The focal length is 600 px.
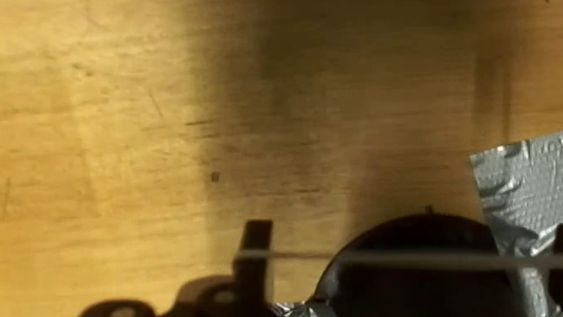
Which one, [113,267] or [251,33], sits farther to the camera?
[113,267]

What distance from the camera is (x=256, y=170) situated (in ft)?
0.834

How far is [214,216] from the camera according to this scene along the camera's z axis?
0.262 m

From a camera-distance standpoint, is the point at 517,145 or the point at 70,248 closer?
the point at 517,145

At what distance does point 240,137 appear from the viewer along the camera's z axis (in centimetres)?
25.0

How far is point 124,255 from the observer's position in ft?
0.888

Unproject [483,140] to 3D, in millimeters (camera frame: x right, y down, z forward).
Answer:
(83, -7, 244)

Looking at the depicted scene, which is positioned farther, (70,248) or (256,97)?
(70,248)

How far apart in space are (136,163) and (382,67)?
0.109 meters

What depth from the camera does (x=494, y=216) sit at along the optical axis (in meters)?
0.252

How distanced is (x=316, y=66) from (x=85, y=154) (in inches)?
4.07

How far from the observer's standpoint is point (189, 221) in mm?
263

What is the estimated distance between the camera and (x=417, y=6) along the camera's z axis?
0.229 meters

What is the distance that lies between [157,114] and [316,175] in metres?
0.070

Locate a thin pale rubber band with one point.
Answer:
(399, 259)

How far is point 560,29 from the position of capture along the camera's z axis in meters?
0.228

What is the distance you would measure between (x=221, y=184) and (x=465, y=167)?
0.336ft

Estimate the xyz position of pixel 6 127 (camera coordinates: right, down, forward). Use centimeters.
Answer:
(-11.4, -1.3, 25.4)
